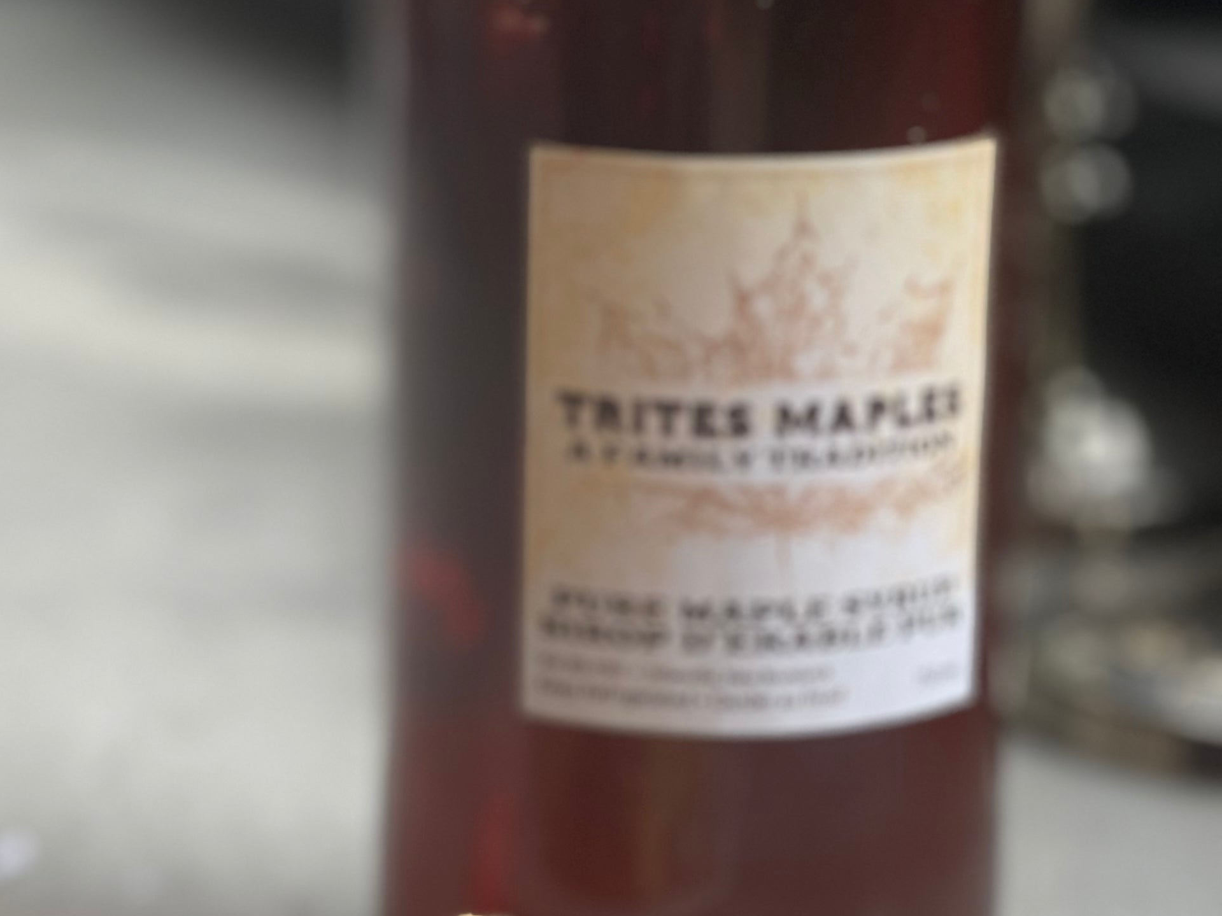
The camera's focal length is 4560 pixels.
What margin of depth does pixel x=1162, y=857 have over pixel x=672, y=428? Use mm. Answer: 131
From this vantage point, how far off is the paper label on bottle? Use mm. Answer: 512
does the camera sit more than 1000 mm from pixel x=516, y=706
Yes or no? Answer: No.
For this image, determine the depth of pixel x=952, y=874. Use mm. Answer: 545
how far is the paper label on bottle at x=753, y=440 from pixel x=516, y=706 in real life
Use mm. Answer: 45
